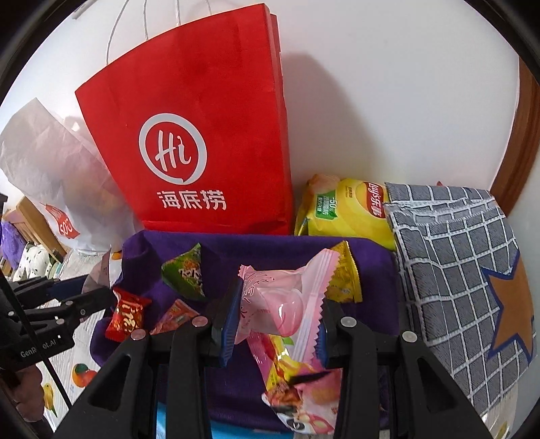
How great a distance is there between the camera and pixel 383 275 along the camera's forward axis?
0.20m

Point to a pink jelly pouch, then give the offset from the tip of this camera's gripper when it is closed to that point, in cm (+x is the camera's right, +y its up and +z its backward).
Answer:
[284,304], offset (0.4, -0.1, 2.9)

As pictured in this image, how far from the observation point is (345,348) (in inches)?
2.51

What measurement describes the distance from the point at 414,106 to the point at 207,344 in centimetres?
35.1

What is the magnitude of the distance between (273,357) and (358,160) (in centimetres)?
29.0

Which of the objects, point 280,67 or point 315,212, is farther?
point 315,212

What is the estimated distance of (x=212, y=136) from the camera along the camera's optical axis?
0.16m

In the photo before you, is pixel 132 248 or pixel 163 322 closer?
pixel 163 322

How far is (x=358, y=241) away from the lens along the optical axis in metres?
0.23

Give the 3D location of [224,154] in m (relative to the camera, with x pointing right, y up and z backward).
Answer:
(-0.045, 0.069, -0.177)

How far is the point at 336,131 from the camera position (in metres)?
0.27

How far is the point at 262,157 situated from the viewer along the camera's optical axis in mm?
175

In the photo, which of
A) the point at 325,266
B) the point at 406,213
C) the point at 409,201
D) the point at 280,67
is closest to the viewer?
the point at 325,266

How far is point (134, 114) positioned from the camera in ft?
0.48

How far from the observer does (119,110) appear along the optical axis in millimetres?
139

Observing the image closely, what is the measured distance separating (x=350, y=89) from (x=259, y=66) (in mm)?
169

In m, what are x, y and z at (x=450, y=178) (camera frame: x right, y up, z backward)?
(0.331, 0.097, -0.279)

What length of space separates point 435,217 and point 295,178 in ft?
0.74

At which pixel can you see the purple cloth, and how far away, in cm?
(270, 250), 25.2 cm
